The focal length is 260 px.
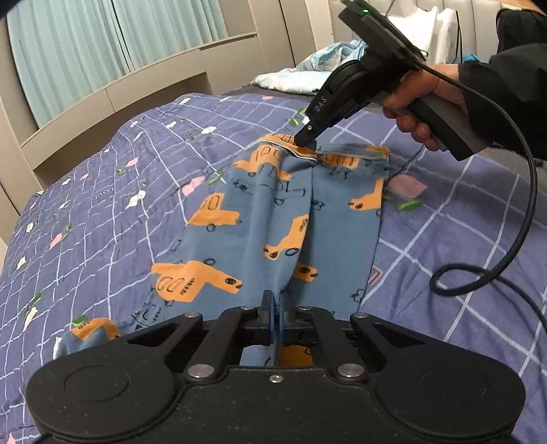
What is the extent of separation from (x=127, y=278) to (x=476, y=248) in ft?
1.162

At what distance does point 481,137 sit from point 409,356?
0.645 ft

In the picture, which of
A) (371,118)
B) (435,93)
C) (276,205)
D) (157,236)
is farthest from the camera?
(371,118)

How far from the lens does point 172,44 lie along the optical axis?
58.84 inches

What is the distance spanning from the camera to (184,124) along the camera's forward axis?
65.6 cm

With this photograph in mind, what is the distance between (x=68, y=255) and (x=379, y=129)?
537mm

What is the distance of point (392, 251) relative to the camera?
190 millimetres

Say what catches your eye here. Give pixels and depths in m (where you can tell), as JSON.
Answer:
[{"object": "dark sleeve", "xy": [506, 89]}, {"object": "purple quilt", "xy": [120, 191], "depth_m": 0.457}, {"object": "waistband", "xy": [308, 154], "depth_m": 0.298}, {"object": "pants", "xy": [274, 212], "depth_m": 0.242}, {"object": "black cable", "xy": [534, 192]}]

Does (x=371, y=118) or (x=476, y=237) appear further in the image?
(x=371, y=118)

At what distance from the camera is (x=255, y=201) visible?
24.6cm

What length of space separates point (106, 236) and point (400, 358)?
41.3 centimetres

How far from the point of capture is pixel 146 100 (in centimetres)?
138.5

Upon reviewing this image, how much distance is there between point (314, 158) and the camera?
301 mm

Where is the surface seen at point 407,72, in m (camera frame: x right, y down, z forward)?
(0.112, -0.139, 0.164)

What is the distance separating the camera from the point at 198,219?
25.0 cm

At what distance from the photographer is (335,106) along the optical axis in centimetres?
21.4

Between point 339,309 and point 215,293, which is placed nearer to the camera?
point 339,309

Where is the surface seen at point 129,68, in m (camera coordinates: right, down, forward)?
(-1.125, -1.281, 1.414)
